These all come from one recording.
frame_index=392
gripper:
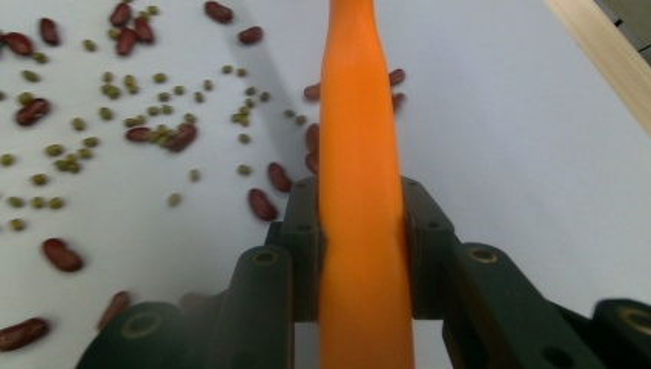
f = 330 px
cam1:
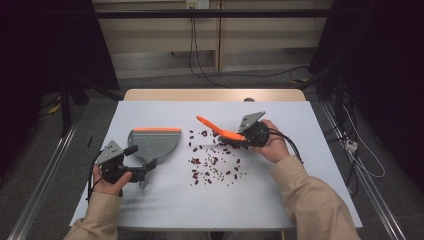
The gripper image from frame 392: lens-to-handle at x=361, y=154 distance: 8.6 cm
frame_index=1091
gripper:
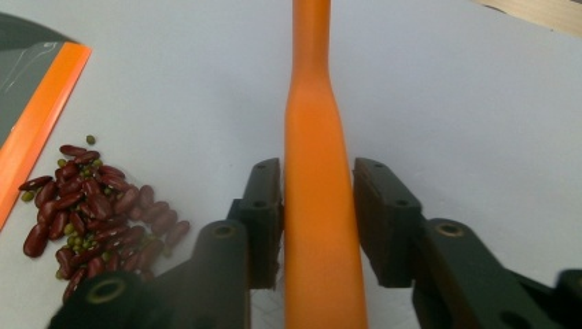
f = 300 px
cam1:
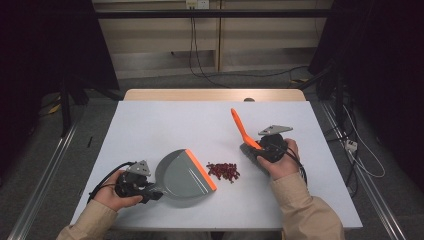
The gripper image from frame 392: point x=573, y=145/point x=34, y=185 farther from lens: point x=573, y=145
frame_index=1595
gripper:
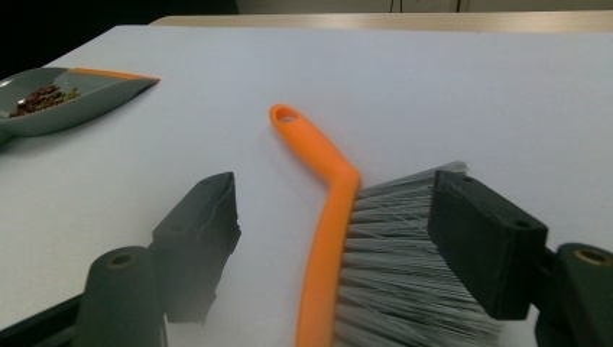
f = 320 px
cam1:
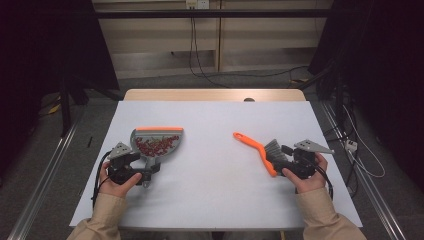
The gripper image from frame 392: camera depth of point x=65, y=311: 11.8 cm
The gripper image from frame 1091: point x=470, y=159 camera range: 18.3 cm
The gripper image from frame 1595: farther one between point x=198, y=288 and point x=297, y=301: point x=297, y=301
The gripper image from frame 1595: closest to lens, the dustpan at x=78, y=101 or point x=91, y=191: point x=91, y=191
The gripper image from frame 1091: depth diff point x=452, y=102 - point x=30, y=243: 5.9 cm
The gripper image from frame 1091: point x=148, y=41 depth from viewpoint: 22.9 cm
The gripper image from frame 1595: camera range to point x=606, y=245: 14.5 cm
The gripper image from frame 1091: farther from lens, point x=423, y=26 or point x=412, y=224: point x=423, y=26
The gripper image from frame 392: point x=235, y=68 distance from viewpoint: 17.3 cm
